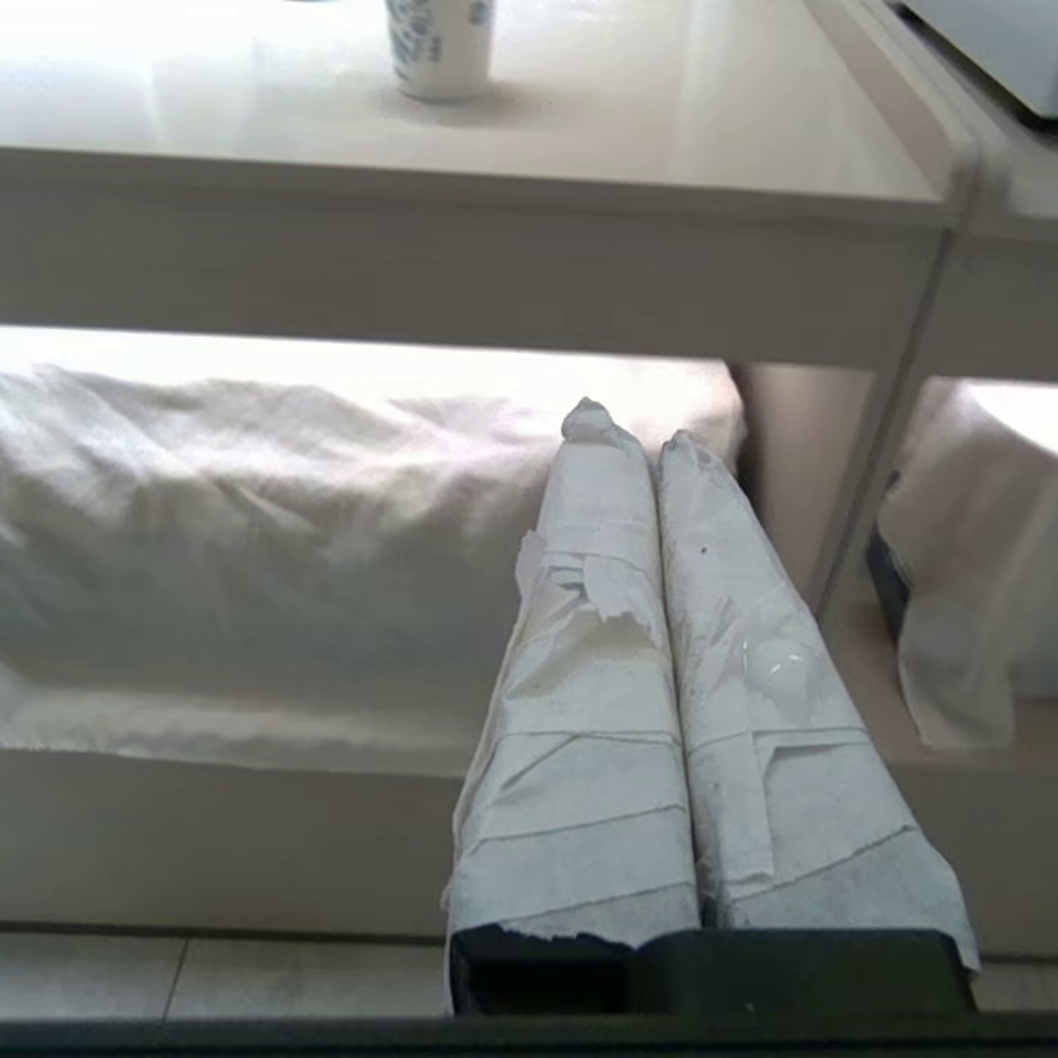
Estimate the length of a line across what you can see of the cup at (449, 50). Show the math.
True size ≈ 5.4 cm
Endpoints: (393, 50), (490, 50)
Size in the image = 490 - 393 = 97 px
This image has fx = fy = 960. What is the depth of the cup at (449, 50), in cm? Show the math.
Depth = focal length * true size / size in the image = 960 * 5.4 / 97 = 53.4 cm
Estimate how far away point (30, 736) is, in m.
0.805
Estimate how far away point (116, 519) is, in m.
0.791
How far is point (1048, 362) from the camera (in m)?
0.551
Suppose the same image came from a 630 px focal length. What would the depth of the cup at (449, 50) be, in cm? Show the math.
Depth = focal length * true size / size in the image = 630 * 5.4 / 97 = 35.1 cm
